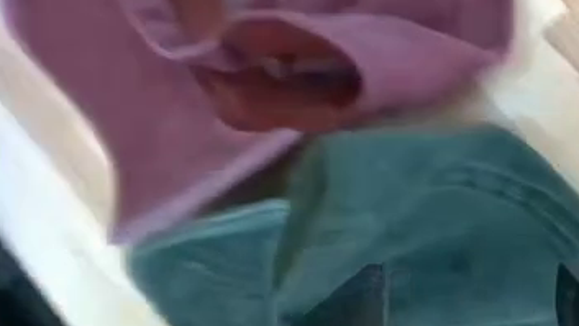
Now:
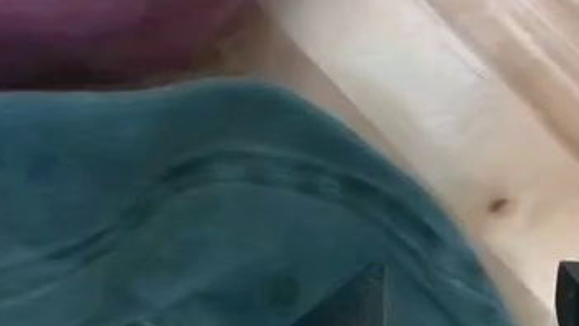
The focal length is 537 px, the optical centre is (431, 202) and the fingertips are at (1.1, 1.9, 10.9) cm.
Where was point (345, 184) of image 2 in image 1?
[526, 192]
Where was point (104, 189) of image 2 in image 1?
[384, 186]
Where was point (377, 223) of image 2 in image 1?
[543, 218]
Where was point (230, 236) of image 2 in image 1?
[439, 220]
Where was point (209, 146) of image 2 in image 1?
[451, 164]
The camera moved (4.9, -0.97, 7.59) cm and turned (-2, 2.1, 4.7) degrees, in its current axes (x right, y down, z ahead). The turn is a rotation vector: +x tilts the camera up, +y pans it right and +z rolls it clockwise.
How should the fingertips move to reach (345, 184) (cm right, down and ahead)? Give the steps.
In image 1: (526, 192)
Lens distortion: small
Corrected for the turn = (526, 192) rotated by (2, -2.1, -4.7) degrees = (504, 166)
Shift in x = 504 - 345 = 159 px
Pixels from centre = 504 - 431 = 73 px
Depth = (focal length · move right - pixels from centre · move ahead) / shift = (537 · 4.9 - 73 · 7.59) / 159 = (2631.3 - 554.07) / 159 = 2077.23 / 159 = 13.1 cm
Right of the camera = (x - centre x) · depth / focal length = (345 - 431) · 13.1 / 537 = -2.1 cm
Down from the camera = (y - centre y) · depth / focal length = (184 - 202) · 13.1 / 537 = -0.4 cm
From the fingertips = (right, down, depth) - fingertips = (-2.1, -0.4, 13.1) - (1.1, 1.9, 10.9) = (-3.2, -2.3, 2.2) cm
Between the fingers? no
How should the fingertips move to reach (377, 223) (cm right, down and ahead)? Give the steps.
In image 1: (543, 218)
Lens distortion: small
Corrected for the turn = (543, 218) rotated by (2, -2.1, -4.7) degrees = (523, 191)
Shift in x = 523 - 377 = 146 px
Pixels from centre = 523 - 431 = 92 px
Depth = (focal length · move right - pixels from centre · move ahead) / shift = (537 · 4.9 - 92 · 7.59) / 146 = (2631.3 - 698.28) / 146 = 1933.02 / 146 = 13.2 cm
Right of the camera = (x - centre x) · depth / focal length = (377 - 431) · 13.2 / 537 = -1.3 cm
Down from the camera = (y - centre y) · depth / focal length = (223 - 202) · 13.2 / 537 = 0.5 cm
From the fingertips = (right, down, depth) - fingertips = (-1.3, 0.5, 13.2) - (1.1, 1.9, 10.9) = (-2.4, -1.4, 2.3) cm
Between the fingers? no
